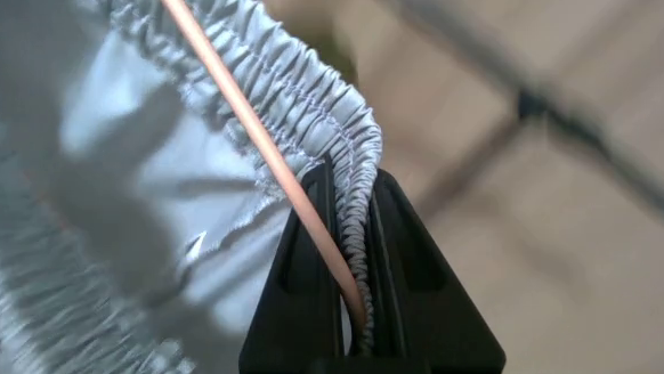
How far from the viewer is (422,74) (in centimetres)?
62.6

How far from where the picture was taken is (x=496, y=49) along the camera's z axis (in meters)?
0.576

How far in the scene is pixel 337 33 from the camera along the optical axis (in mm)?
629

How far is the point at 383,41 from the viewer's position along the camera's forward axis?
0.614m

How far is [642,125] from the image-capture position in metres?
0.592

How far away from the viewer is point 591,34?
1.747 ft

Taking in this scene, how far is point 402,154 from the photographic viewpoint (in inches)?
29.19

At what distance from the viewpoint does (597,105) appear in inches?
23.30

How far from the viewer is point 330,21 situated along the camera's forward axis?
0.621 meters
